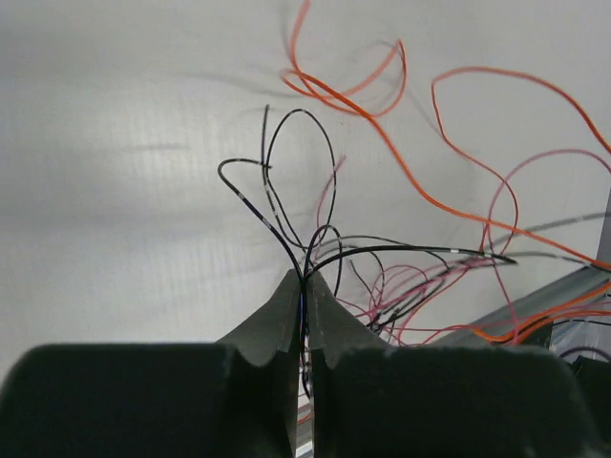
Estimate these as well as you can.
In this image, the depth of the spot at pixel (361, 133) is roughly 28.6 centimetres.
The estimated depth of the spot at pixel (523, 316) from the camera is 50.4 centimetres.
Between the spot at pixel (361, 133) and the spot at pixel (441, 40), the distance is 11.6 centimetres.
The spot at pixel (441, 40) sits 30.8 centimetres from the camera.
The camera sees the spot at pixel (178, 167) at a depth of 22.1 centimetres.
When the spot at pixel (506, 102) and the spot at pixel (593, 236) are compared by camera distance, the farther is the spot at pixel (593, 236).
